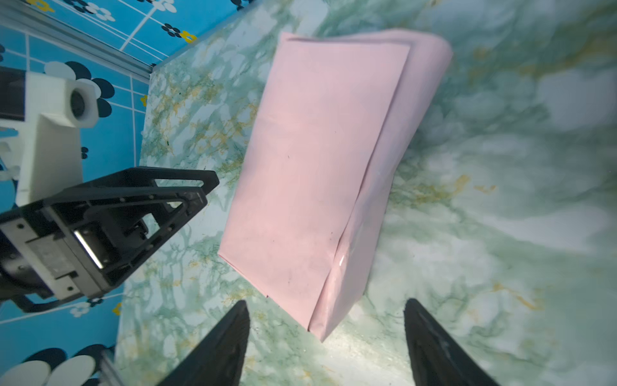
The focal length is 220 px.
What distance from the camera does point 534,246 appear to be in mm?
155

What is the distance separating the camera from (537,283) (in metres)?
0.152

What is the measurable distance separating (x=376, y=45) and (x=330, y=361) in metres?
0.279

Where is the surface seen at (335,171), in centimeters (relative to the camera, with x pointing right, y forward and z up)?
(0.7, 15.5, 1.1)

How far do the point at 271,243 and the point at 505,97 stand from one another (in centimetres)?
21.9

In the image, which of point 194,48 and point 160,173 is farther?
point 194,48

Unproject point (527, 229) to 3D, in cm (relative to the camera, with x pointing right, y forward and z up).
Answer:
(14.6, 15.7, -2.9)

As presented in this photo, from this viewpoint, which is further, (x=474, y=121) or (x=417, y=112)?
(x=474, y=121)

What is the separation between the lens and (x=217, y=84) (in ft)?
1.308

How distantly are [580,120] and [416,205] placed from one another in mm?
121

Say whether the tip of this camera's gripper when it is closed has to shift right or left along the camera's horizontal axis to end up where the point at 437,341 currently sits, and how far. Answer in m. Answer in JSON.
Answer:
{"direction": "right", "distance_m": 0.035}

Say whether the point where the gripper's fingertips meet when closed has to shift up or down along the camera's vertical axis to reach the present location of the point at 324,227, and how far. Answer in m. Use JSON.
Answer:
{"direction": "up", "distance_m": 0.023}

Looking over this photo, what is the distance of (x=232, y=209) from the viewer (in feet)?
0.701

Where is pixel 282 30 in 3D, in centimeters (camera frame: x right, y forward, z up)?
(-6.7, 32.0, 21.8)

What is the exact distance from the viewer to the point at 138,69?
0.610m

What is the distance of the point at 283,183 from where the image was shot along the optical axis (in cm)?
18.2

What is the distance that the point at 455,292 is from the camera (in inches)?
6.97

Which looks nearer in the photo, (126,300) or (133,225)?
(133,225)

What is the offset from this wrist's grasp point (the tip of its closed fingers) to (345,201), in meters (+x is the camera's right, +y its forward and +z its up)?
(0.014, 0.054, 0.042)

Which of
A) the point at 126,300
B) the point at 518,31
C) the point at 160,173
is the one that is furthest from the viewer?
the point at 126,300

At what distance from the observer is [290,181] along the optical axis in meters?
0.178

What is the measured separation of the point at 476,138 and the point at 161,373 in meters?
0.618

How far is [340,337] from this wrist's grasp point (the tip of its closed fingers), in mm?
164

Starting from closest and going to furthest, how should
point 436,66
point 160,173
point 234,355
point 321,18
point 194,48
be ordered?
point 234,355
point 436,66
point 160,173
point 321,18
point 194,48

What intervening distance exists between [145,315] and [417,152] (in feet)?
2.033

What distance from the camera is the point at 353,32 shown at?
0.252 metres

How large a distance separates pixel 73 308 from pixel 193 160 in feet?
1.641
